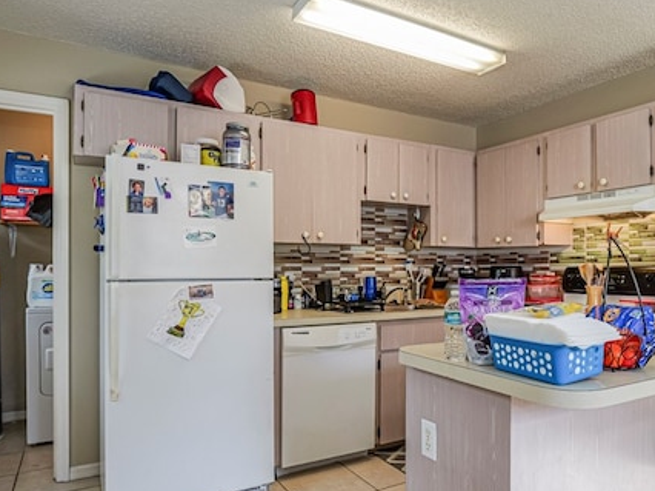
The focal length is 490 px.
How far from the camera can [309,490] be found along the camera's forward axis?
2685 mm

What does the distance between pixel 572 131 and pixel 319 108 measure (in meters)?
1.82

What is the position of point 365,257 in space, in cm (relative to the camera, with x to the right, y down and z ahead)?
(31, 10, 388)

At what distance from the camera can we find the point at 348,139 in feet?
11.5

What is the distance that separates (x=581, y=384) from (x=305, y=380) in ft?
6.39

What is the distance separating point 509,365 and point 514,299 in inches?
10.6

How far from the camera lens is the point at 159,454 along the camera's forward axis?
2396mm

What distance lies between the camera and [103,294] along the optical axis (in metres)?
2.52

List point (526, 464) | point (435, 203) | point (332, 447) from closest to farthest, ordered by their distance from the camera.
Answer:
point (526, 464), point (332, 447), point (435, 203)

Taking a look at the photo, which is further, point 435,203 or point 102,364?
point 435,203

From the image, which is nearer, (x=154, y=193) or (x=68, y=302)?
(x=154, y=193)

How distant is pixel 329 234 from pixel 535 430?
7.47 feet

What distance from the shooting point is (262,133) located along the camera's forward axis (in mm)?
3217

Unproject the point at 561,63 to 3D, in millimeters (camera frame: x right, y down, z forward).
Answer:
(1498, -1153, 3053)

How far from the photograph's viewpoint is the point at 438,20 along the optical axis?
2564 mm

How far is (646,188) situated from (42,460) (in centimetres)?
409

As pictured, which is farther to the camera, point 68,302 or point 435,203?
point 435,203

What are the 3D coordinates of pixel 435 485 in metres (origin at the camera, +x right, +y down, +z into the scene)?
(0.35, 0.76, 1.51)

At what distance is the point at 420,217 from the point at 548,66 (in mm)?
1417

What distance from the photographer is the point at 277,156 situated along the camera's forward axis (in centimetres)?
325

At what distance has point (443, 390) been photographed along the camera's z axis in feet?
4.88

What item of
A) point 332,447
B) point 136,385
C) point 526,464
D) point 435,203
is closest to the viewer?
point 526,464

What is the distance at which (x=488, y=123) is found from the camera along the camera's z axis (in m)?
4.34
